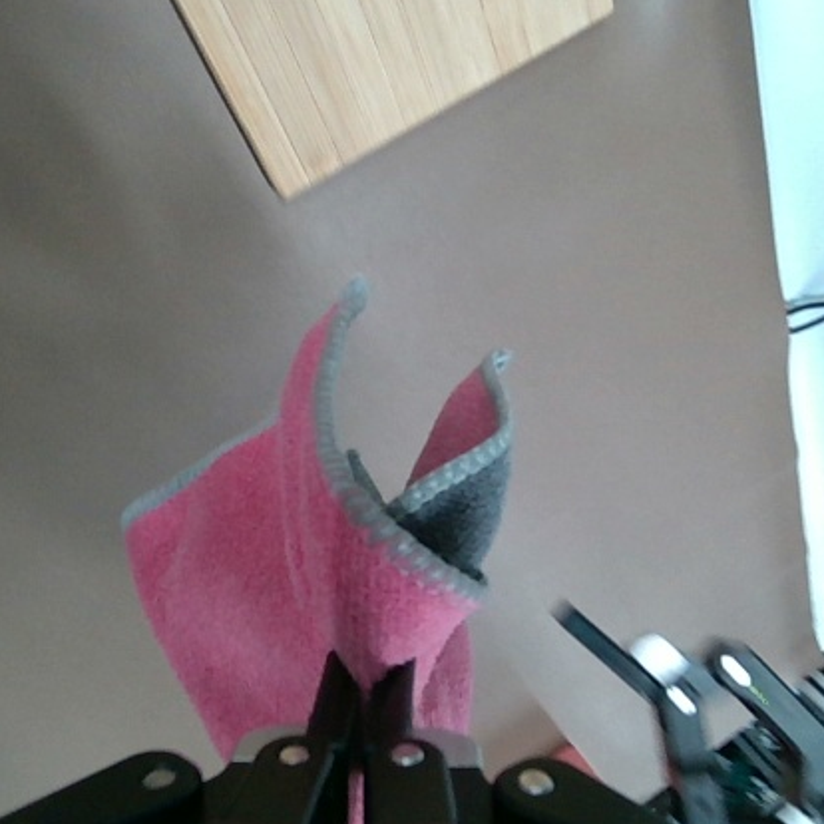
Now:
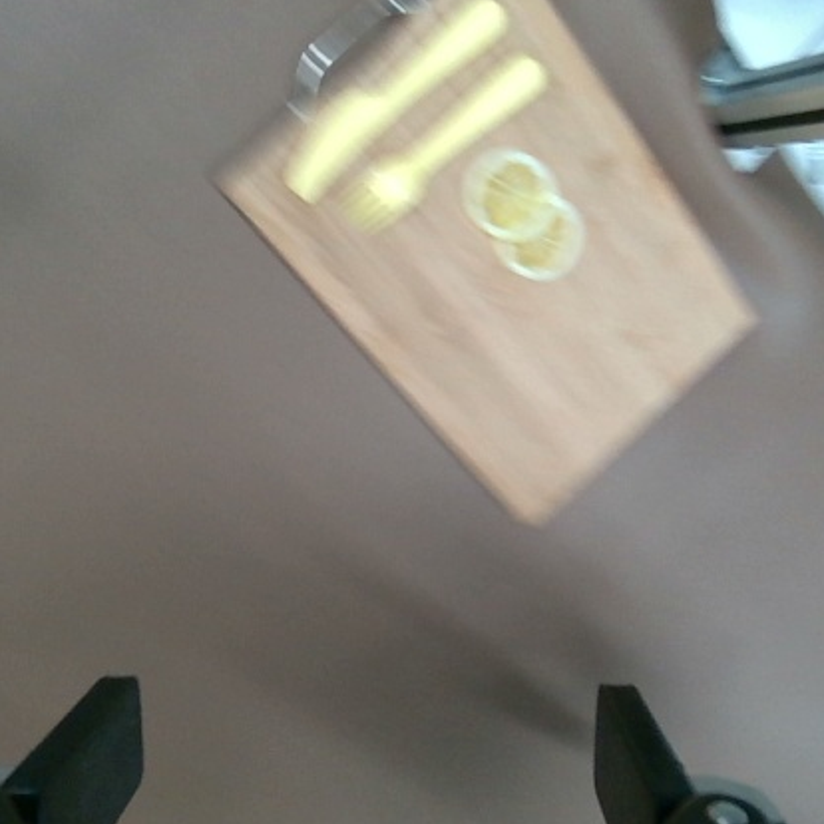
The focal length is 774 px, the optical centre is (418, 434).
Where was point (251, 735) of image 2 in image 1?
out of view
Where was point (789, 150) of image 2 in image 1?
out of view
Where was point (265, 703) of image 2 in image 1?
out of view
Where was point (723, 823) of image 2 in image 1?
on the gripper
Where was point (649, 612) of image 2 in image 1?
[402, 350]
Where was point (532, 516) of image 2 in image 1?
[284, 179]
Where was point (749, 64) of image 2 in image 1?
out of view
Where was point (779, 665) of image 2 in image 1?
[522, 446]
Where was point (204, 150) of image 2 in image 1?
out of view
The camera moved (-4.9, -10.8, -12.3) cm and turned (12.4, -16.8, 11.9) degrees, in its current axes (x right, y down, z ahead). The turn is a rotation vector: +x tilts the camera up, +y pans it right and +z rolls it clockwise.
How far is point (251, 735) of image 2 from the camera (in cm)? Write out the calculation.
Same point in image 1: out of view, so can't triangulate
Depth ≈ 59.7 cm
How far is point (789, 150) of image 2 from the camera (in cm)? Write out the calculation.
Same point in image 1: out of view, so can't triangulate
Depth ≈ 57.7 cm
